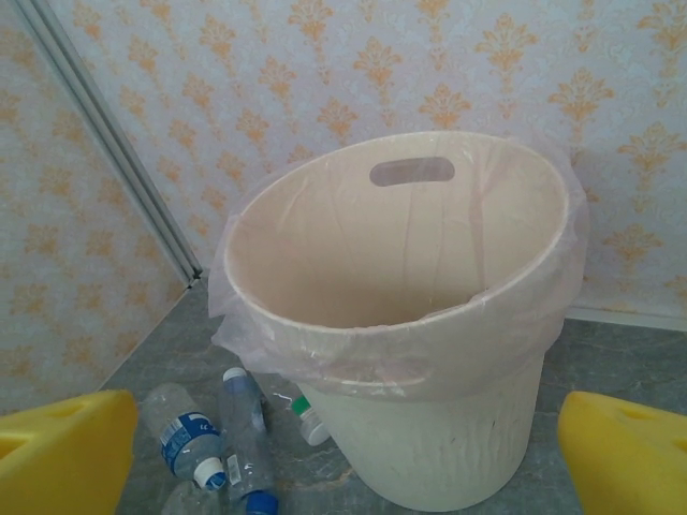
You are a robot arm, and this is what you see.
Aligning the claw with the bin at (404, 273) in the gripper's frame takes 6.8 cm right and 17.5 cm down.
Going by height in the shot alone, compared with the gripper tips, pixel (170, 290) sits higher.
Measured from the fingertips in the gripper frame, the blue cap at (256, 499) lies 9.5 cm left, 34.2 cm down and 20.6 cm forward.
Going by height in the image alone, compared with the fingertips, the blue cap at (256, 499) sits lower.
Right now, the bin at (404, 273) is 42.9 cm from the gripper tips.
